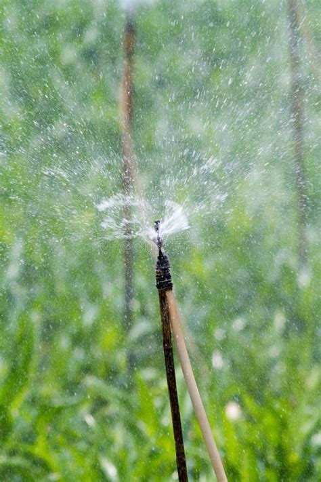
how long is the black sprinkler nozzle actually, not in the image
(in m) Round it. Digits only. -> 0.1
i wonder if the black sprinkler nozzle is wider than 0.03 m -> nope
